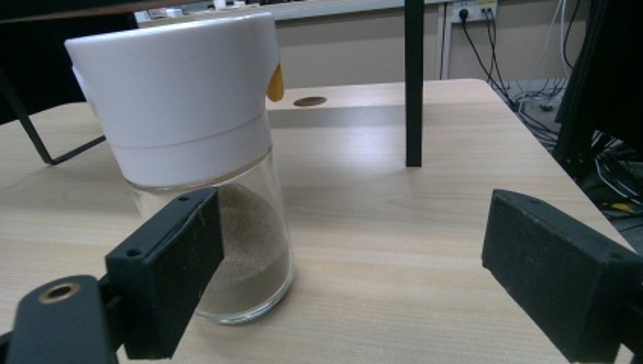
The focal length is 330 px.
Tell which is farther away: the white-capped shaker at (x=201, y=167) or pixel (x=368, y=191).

pixel (x=368, y=191)

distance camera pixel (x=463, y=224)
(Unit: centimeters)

19.7

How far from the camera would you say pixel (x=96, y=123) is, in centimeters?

49.3

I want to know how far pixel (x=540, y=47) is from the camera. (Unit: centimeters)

134.8

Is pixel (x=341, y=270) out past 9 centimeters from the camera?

yes

